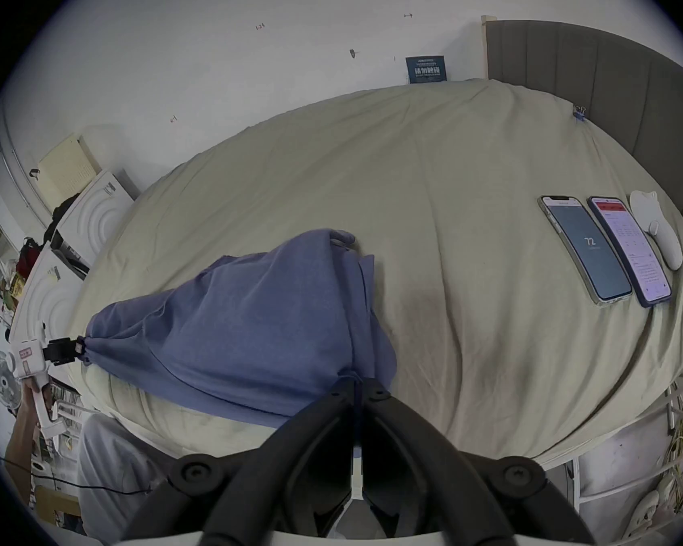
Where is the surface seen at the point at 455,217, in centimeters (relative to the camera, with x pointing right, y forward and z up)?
(11.3, 20.6, 5.6)

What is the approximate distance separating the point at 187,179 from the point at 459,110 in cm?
80.4

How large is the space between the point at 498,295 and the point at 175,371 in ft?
0.946

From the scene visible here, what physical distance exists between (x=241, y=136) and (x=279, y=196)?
2.326 feet

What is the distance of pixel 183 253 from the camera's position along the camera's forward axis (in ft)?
1.057

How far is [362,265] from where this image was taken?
173mm

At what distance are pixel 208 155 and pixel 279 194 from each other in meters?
0.740

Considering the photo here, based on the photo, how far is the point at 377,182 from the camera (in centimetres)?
27.3

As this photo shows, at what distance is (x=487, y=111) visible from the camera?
0.337 metres

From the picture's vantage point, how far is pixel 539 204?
0.186 m

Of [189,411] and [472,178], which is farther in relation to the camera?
[472,178]

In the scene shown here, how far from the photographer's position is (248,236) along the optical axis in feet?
0.928

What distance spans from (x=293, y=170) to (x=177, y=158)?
1244mm

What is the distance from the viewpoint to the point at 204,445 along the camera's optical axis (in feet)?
0.485

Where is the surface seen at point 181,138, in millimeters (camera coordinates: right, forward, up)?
(-911, 949, 762)

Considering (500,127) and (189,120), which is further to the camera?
(189,120)

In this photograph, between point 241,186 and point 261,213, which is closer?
point 261,213

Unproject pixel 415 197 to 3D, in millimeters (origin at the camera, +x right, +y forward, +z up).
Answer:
(82, 239, 85)

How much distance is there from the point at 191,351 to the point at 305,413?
15.0 centimetres

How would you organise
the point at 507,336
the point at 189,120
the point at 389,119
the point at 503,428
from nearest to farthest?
the point at 503,428 → the point at 507,336 → the point at 389,119 → the point at 189,120

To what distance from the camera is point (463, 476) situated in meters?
0.037

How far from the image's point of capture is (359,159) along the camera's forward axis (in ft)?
1.059

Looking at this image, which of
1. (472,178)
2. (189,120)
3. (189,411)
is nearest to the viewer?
(189,411)
